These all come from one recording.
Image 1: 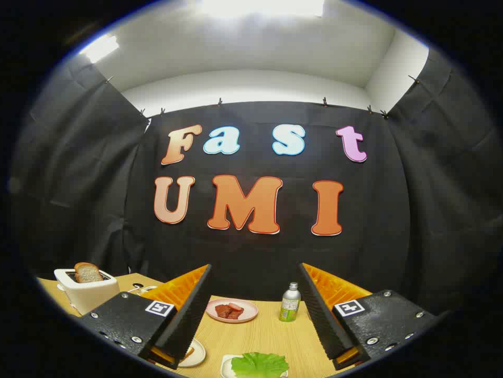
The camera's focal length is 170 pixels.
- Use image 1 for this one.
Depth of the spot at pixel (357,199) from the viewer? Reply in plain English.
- The estimated depth of the spot at pixel (357,199) from the camera is 79.1 centimeters.
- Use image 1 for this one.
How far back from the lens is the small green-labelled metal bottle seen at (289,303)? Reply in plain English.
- The camera depth at the small green-labelled metal bottle seen at (289,303) is 41.8 centimeters.
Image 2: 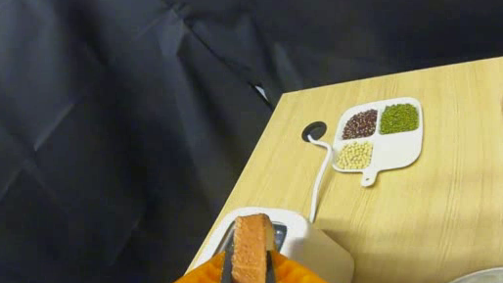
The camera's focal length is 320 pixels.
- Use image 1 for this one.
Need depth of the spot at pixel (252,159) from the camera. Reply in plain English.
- The z-distance from the camera to the spot at pixel (252,159) is 96.3 centimeters.
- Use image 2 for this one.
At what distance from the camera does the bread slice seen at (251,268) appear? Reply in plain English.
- The z-distance from the camera to the bread slice seen at (251,268) is 12.8 centimeters.
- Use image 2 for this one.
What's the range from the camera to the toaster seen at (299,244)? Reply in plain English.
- Relative to the camera, the toaster seen at (299,244) sits at a depth of 28.1 centimeters.
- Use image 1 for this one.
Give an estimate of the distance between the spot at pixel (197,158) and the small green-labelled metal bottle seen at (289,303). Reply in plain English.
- The straight-line distance between the spot at pixel (197,158) and the small green-labelled metal bottle seen at (289,303) is 99.3 centimeters.
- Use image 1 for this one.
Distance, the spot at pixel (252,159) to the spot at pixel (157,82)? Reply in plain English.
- The vector from the spot at pixel (252,159) to the spot at pixel (157,82) has a length of 240.3 centimeters.
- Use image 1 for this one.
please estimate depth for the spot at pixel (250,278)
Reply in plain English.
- Measured from the camera, the spot at pixel (250,278) is 74.2 centimeters away.
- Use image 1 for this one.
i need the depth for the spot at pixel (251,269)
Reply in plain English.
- The depth of the spot at pixel (251,269) is 75.9 centimeters.
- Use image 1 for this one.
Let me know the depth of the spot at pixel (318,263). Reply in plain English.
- Measured from the camera, the spot at pixel (318,263) is 71.6 centimeters away.
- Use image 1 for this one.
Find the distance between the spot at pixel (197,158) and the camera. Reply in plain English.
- The camera is separated from the spot at pixel (197,158) by 103.2 centimeters.
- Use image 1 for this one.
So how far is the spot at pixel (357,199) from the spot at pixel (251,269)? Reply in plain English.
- The distance of the spot at pixel (357,199) from the spot at pixel (251,269) is about 69.0 centimeters.
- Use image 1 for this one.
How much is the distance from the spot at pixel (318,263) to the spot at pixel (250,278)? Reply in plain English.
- Between the spot at pixel (318,263) and the spot at pixel (250,278), the distance is 34.9 centimeters.
